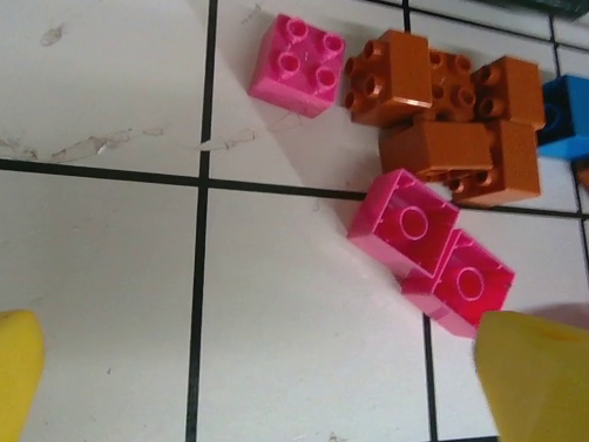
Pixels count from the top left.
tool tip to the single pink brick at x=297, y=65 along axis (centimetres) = 11.1
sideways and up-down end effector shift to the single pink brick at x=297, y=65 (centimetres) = right: 1.6 and up: 2.7
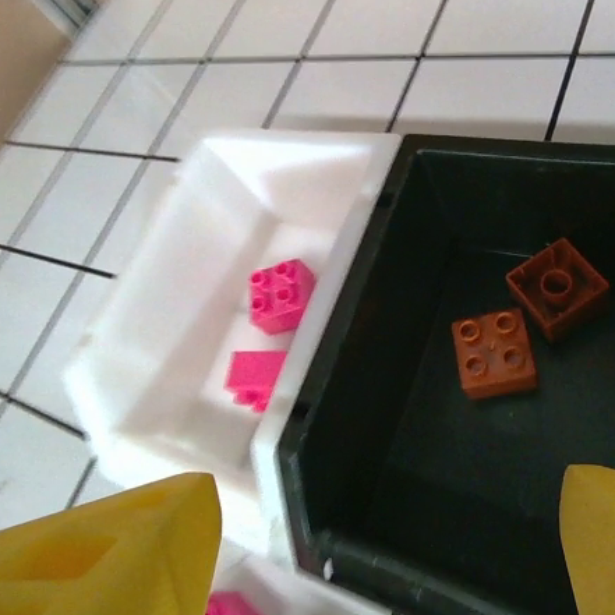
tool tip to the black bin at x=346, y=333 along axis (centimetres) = 10.8
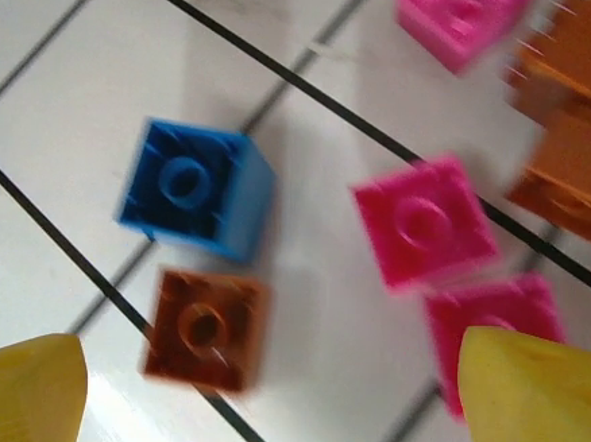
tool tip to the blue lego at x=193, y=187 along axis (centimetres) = 6.5
